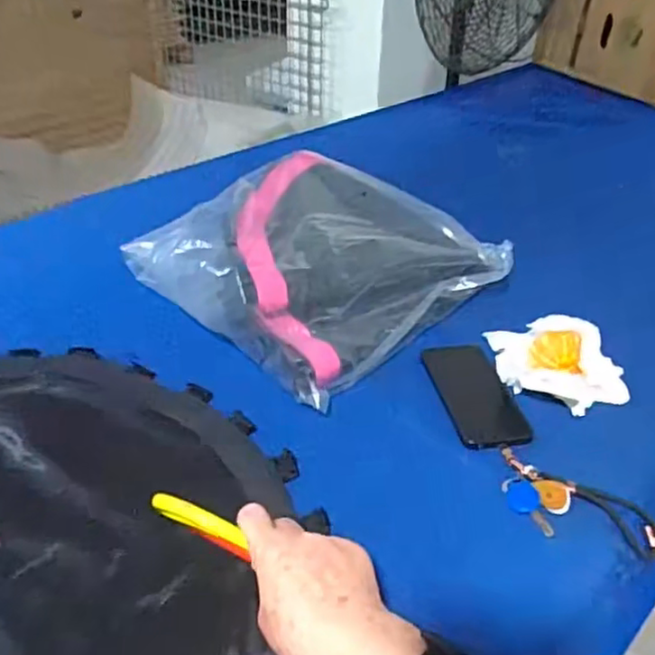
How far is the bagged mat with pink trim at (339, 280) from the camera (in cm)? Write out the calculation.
Edges: (121, 249), (511, 268)
Physical size ~ 53.2 cm
Apparent size = sqrt((511 - 121)**2 + (268 - 249)**2) = 390 px
Focal length ~ 650 px
Distance = focal length * physical size / apparent size = 650 * 53.2 / 390 = 88.7 cm
